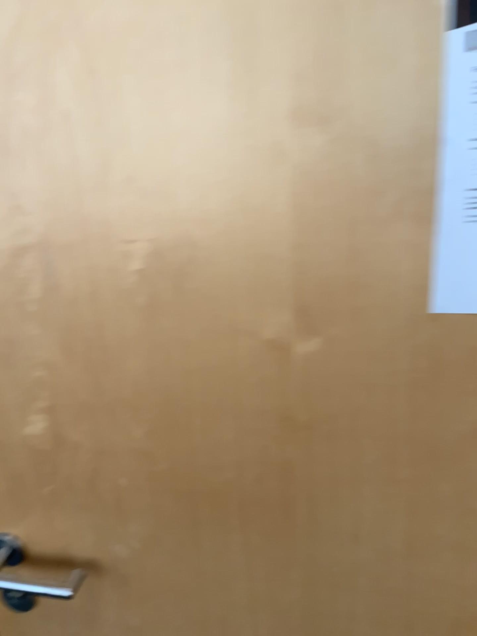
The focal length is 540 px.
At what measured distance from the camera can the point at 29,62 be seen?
0.55 metres

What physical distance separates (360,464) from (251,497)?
144 mm

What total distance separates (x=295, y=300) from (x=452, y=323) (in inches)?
6.4

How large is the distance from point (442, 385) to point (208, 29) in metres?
0.43

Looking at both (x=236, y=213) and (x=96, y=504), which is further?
(x=96, y=504)

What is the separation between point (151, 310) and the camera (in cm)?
61

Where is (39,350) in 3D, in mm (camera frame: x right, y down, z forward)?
(-239, 47, 646)

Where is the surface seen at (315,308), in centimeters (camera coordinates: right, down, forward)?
(8, 0, 57)

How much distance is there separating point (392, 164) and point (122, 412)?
0.42 m

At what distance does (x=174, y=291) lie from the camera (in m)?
0.60

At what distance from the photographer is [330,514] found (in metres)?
0.65

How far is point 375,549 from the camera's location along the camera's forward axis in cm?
66

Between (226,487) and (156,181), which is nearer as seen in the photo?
(156,181)

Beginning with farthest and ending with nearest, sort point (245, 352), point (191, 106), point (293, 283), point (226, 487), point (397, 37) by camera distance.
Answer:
1. point (226, 487)
2. point (245, 352)
3. point (293, 283)
4. point (191, 106)
5. point (397, 37)

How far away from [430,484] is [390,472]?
5 centimetres

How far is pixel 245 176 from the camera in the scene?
54cm

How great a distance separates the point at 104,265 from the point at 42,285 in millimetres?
82

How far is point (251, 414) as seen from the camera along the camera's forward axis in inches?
24.8

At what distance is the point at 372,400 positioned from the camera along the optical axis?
23.4 inches

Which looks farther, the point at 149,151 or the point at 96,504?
the point at 96,504

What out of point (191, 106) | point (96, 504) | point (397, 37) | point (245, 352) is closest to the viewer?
point (397, 37)

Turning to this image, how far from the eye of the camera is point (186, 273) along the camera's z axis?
0.59 m

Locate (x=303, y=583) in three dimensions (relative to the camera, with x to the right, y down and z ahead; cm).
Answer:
(9, 35, 70)
